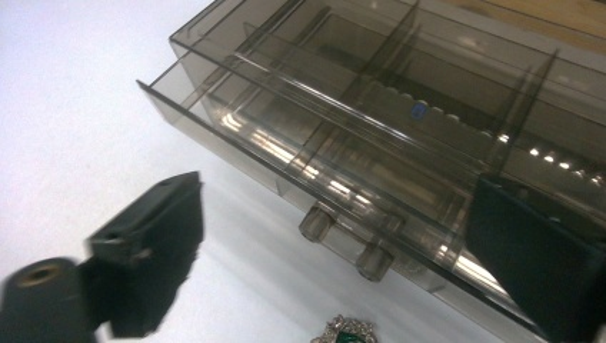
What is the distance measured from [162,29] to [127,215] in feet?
0.986

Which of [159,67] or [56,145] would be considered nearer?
[56,145]

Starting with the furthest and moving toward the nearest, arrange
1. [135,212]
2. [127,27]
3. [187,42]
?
1. [127,27]
2. [187,42]
3. [135,212]

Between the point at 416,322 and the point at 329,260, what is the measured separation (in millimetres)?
61

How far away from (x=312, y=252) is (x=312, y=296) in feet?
0.088

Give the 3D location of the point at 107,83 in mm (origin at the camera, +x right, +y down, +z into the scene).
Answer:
(-176, -79, 279)

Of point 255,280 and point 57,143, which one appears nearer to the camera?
point 255,280

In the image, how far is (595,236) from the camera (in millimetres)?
61

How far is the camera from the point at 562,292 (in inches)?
2.51

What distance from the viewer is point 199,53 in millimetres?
145

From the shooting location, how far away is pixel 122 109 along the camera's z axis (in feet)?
0.866

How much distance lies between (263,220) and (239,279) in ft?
0.133

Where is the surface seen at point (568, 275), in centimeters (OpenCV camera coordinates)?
(5.4, 2.1, 6.3)

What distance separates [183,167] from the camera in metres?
0.234

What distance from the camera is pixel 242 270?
7.81 inches

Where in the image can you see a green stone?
(346, 337)

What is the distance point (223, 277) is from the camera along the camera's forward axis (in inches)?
7.75

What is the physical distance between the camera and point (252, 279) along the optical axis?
0.642 feet
